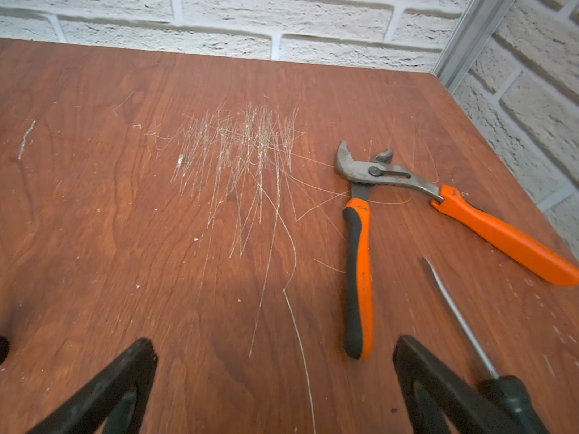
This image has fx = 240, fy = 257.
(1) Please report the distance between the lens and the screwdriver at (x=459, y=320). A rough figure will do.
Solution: 165 mm
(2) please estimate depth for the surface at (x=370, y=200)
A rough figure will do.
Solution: 212 mm
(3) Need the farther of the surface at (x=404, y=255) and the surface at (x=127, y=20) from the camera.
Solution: The surface at (x=127, y=20)
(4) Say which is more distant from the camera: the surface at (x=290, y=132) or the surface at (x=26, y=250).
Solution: The surface at (x=290, y=132)
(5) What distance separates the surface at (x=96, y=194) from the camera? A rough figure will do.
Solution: 183 mm
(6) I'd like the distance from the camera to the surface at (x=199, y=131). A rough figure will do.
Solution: 233 mm
